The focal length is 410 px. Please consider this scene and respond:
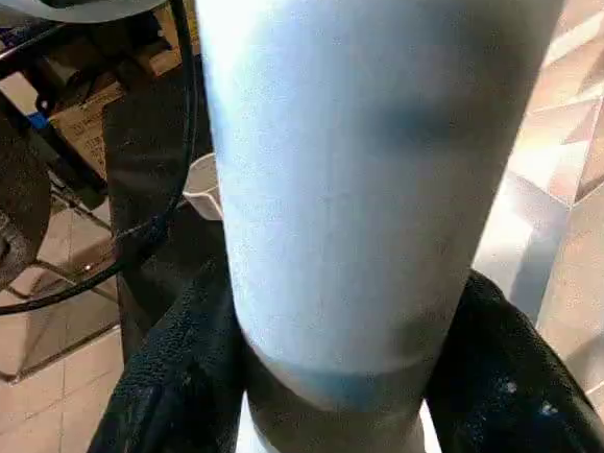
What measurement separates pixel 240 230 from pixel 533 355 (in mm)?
50

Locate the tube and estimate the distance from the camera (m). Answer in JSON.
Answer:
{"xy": [363, 176], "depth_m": 0.050}

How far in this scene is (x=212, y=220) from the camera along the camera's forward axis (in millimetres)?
414

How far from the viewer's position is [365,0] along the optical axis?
0.135 ft

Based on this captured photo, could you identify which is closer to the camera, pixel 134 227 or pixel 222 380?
pixel 222 380

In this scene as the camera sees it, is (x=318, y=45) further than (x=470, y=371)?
No

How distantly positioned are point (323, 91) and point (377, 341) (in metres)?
0.039

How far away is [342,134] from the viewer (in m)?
0.048

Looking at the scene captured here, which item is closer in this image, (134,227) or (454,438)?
(454,438)

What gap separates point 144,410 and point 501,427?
53 millimetres

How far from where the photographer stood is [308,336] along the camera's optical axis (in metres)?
0.065

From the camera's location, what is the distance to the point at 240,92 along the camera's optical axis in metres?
0.052

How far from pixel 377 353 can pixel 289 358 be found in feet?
0.048

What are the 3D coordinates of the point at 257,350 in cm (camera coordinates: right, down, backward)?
(-0.8, 2.2, -7.3)

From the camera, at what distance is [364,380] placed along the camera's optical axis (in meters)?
0.069

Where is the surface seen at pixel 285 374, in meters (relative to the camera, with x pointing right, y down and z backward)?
(-0.003, 0.026, -0.071)

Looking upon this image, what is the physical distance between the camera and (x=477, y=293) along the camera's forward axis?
0.258 ft

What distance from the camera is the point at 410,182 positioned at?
50 mm
